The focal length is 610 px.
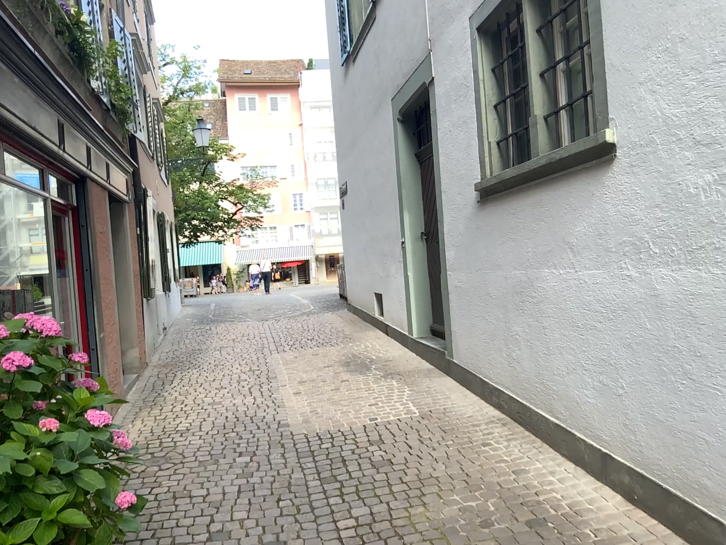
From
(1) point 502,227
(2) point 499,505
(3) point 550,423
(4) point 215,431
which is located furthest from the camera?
(4) point 215,431

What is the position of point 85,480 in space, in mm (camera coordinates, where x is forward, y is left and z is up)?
(2189, 983, -748)

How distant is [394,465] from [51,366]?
2.28 metres

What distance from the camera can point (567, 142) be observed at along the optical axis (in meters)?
3.67

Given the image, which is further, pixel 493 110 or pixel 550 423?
pixel 493 110

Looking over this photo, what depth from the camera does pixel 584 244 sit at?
3436 millimetres

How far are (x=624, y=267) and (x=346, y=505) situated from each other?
1.99 meters

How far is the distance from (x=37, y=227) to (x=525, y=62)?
3637 mm

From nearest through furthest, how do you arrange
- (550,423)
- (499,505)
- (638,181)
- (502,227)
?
(638,181)
(499,505)
(550,423)
(502,227)

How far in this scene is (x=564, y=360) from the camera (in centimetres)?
377

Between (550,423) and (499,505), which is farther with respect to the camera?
(550,423)

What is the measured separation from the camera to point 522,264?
428 cm

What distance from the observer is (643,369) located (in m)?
2.97

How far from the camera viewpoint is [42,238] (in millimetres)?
4340

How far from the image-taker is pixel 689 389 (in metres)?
2.67

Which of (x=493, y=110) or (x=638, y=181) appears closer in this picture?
(x=638, y=181)

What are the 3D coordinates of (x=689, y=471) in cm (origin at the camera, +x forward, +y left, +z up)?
(271, -149, -89)

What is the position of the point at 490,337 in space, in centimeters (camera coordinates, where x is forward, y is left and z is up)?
(499, -110, -54)

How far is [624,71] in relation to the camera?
296 cm

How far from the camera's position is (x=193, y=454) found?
14.5 feet

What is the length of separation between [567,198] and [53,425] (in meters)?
2.91

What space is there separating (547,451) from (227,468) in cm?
213

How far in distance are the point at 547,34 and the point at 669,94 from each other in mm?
1614
